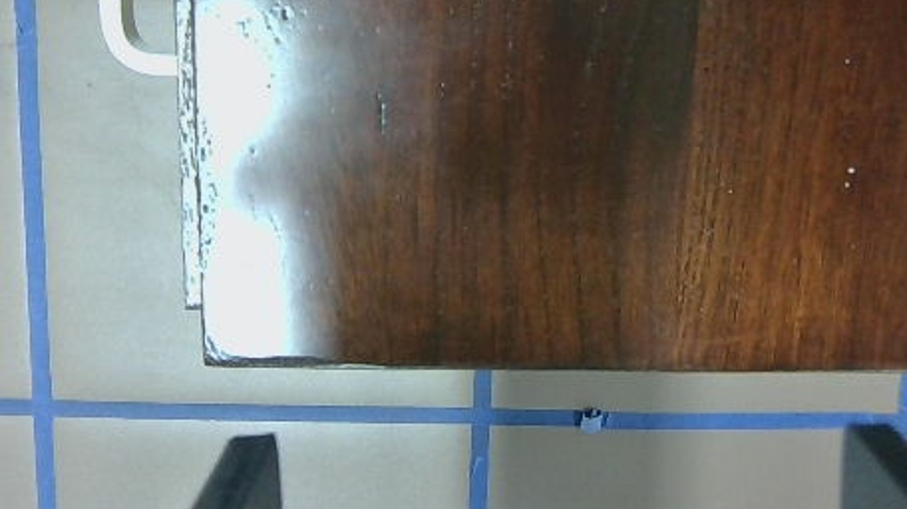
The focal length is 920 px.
Quick one: fingertip distance to the handle at [116, 20] (inches)? Reply in plain English.
About 8.6 inches straight-line.
